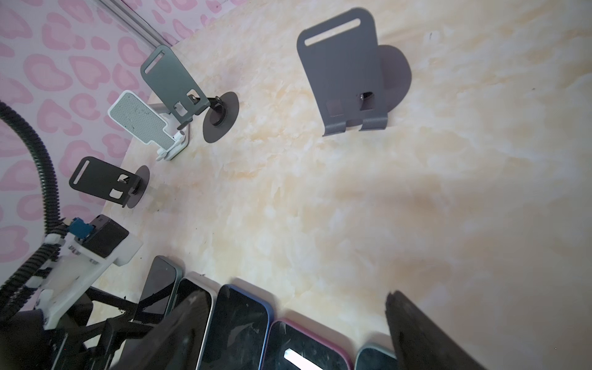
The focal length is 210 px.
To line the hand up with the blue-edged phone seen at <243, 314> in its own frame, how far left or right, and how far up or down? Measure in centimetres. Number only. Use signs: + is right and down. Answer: -4.5, 10.0
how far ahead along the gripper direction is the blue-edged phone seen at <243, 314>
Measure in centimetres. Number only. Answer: 6.1
